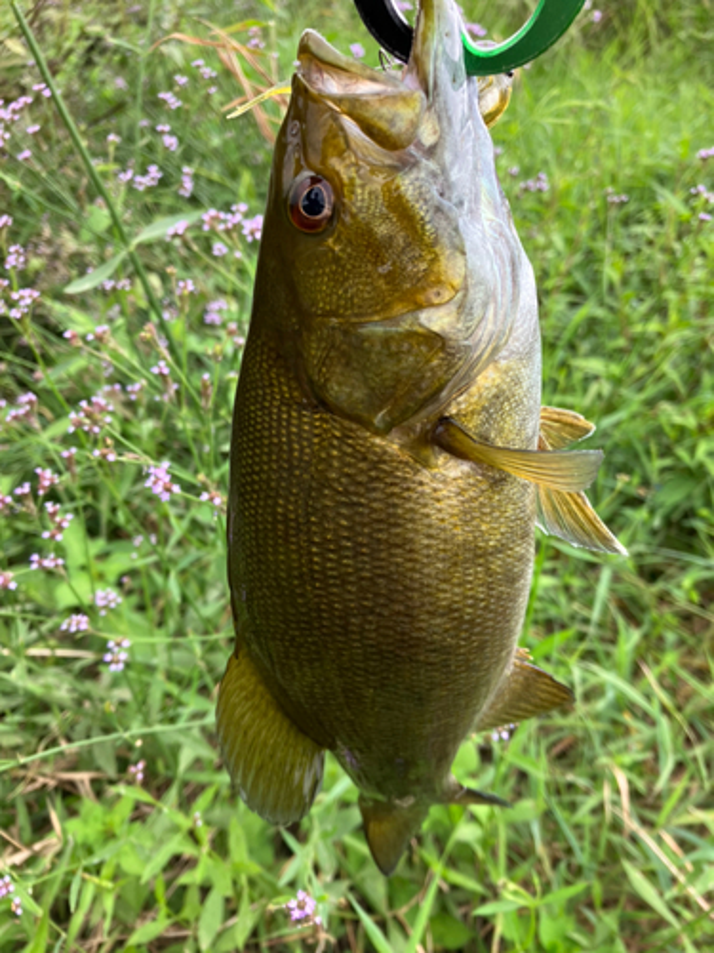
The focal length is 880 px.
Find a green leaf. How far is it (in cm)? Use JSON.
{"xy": [96, 275], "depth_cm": 50.3}
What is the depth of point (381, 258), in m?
0.34
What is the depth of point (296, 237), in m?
0.35
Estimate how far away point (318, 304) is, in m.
0.35
